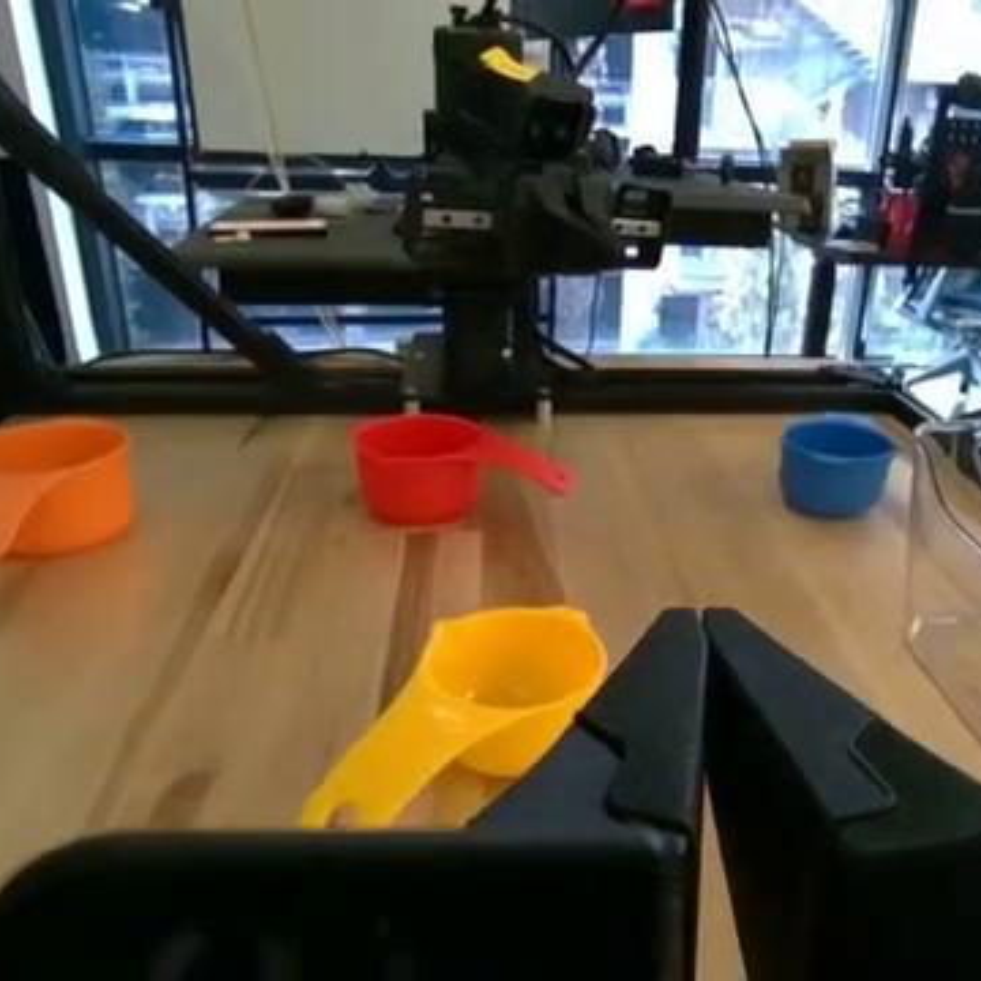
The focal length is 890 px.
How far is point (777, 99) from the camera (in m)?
2.866
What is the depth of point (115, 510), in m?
0.499
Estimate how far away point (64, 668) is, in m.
0.390
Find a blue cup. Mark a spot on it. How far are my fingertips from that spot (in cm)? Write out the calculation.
Where the fingertips would meet: pixel (710, 643), depth: about 10.9 cm
Blue cup: pixel (840, 450), depth: about 62.3 cm
Ahead = object depth - fingertip depth = 62.3 - 10.9 = 51.4 cm
Right of the fingertips: about 14.1 cm
Down from the fingertips: about -4.8 cm
Total distance = sqrt(ahead^2 + right^2 + down^2) = sqrt(51.4^2 + 14.1^2 + (-4.8)^2) = 53.5 cm
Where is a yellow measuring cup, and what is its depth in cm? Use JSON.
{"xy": [513, 663], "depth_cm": 37.7}
